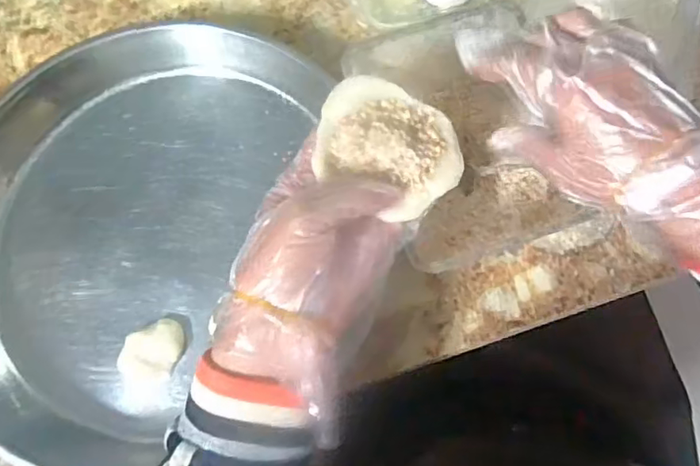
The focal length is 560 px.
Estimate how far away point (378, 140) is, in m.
0.31
